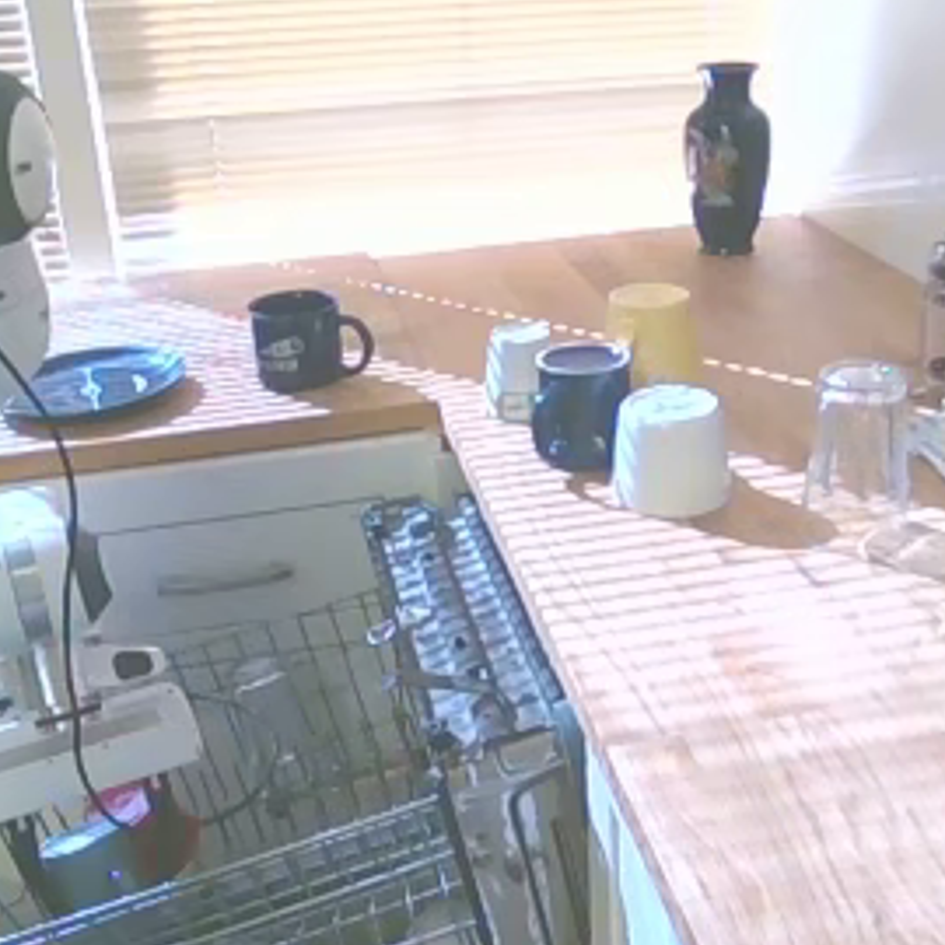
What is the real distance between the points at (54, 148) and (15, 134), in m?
0.034
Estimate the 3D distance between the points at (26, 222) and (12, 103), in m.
0.064
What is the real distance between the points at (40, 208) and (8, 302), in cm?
13.4
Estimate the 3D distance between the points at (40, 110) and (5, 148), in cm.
4.3
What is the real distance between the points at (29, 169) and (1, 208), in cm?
2.7
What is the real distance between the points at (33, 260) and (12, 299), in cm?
3.0
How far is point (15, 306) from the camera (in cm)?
88.9
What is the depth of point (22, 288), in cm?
89.0
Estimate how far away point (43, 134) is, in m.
0.761
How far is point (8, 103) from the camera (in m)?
0.740
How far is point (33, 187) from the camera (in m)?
0.756
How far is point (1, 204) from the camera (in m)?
0.742
